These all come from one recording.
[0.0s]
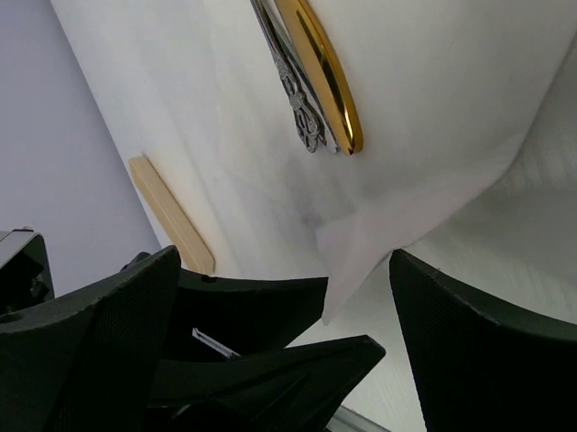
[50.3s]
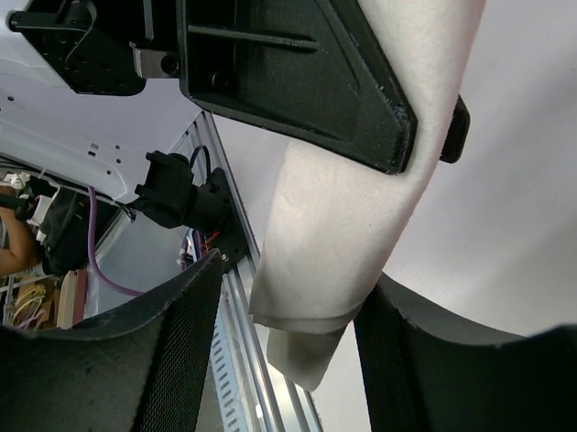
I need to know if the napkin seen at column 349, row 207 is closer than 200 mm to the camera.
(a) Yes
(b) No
(a)
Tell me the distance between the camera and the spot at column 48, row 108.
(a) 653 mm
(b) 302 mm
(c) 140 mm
(a)
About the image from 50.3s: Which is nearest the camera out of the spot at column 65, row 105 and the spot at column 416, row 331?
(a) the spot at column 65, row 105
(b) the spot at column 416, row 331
(b)
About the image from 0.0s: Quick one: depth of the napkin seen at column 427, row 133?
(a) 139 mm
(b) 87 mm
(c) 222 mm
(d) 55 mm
(a)
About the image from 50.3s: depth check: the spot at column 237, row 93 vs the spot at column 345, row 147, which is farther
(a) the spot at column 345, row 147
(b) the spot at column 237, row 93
(b)
